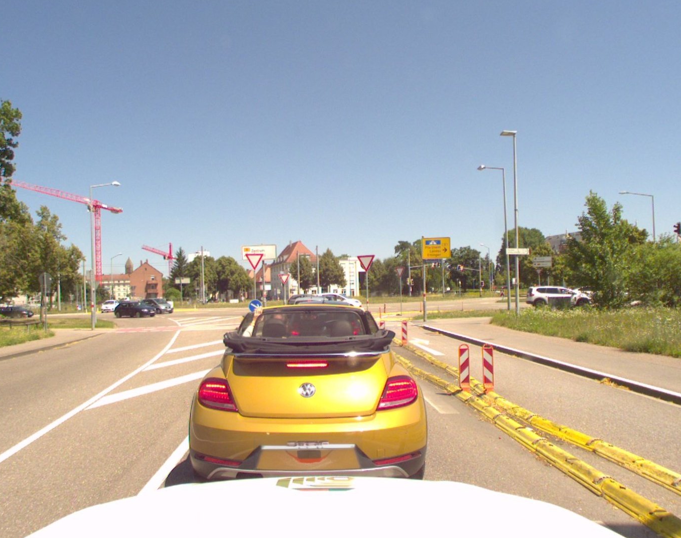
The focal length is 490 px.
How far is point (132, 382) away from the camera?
29.1 feet

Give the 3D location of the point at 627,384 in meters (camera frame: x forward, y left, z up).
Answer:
(7.95, -4.50, -1.83)

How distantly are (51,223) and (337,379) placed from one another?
38.5 meters

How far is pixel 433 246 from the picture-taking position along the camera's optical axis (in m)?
26.1

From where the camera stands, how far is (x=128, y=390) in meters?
7.91

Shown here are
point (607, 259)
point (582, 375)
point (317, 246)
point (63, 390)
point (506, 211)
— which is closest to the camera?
point (63, 390)

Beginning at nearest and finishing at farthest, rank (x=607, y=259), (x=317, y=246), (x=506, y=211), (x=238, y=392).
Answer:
(x=238, y=392) < (x=607, y=259) < (x=506, y=211) < (x=317, y=246)

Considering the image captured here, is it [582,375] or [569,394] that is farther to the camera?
[582,375]

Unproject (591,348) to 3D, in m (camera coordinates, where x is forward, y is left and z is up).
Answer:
(11.96, -5.92, -1.89)

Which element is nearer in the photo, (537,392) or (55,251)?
(537,392)

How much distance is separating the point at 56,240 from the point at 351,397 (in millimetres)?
39096

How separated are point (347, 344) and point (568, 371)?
7356 millimetres

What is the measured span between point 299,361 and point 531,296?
3653cm

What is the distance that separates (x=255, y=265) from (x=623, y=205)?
1738 centimetres

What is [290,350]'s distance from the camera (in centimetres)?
372

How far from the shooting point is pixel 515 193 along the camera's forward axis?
21.4m

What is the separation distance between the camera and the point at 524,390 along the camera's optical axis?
25.3 feet

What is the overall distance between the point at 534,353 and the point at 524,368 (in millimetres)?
1707

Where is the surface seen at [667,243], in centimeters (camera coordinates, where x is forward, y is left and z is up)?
(2542, -1608, 116)

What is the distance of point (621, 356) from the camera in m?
10.5

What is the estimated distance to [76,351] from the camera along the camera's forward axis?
1591 cm

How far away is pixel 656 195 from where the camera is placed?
47263mm

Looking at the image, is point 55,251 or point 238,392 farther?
point 55,251
